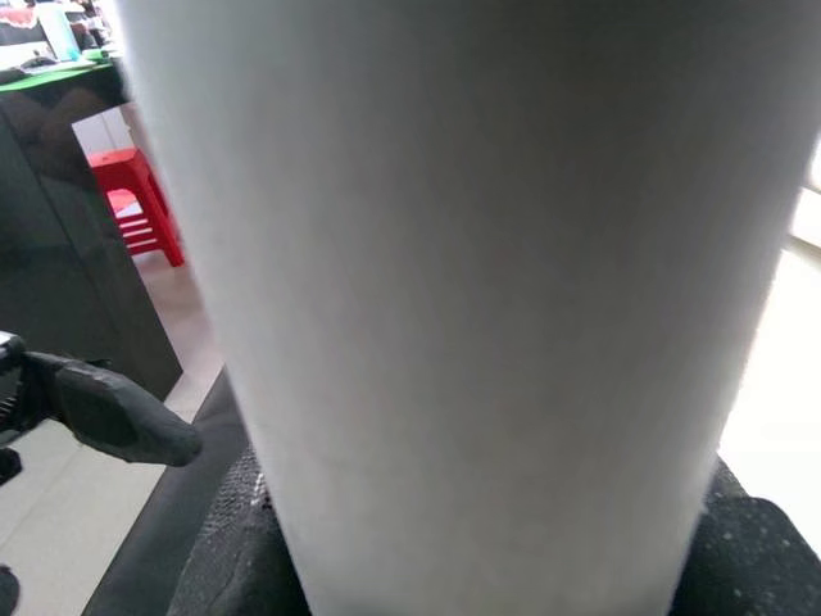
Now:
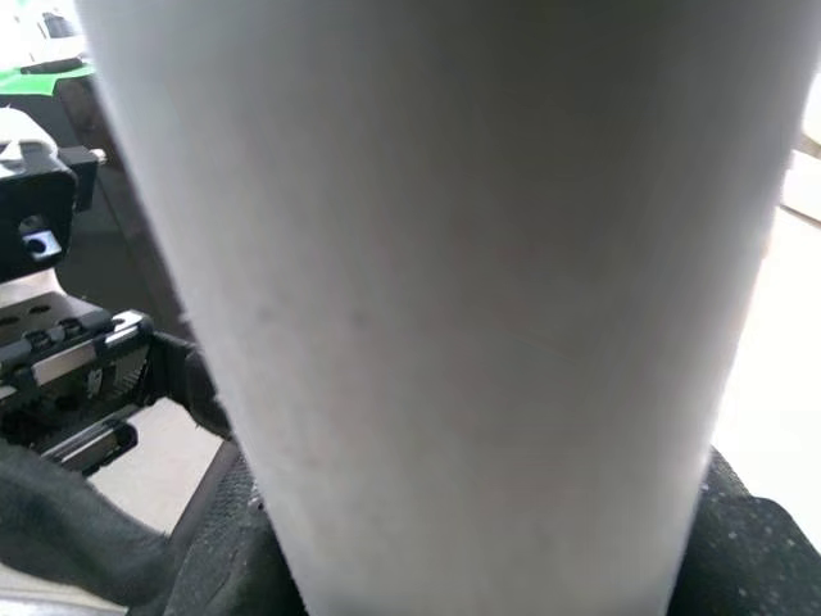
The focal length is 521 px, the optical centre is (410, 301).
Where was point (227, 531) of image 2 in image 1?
on the gripper
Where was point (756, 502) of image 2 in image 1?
on the gripper
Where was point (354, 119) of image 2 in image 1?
out of view
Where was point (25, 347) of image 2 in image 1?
out of view
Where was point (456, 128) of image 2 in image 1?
out of view
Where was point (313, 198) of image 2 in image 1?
out of view
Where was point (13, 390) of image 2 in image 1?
out of view
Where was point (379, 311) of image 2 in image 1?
out of view
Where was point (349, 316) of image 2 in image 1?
out of view
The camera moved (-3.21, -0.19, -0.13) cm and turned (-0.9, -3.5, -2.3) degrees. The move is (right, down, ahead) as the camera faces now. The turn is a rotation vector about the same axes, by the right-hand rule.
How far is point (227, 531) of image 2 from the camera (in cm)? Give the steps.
Match in image 1: it moves with the camera, so can't triangulate
Estimated depth ≈ 6.3 cm
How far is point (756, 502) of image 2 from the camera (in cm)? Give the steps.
Match in image 1: it moves with the camera, so can't triangulate
Estimated depth ≈ 6.2 cm
